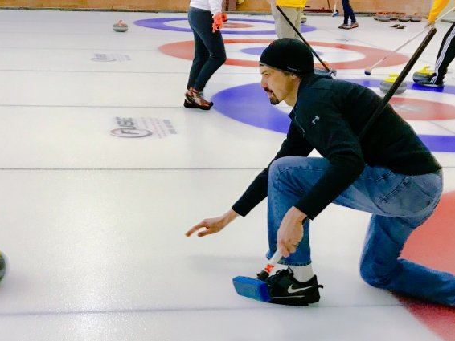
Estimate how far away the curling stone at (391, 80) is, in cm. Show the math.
Endpoints: (380, 83), (407, 83)
Actual size ≈ 25.7 cm
Size in the image = 407 − 380 = 27 px
Focal length ≈ 670 px
Distance = focal length × actual size / size in the image = 670 × 25.7 / 27 = 637.7 cm
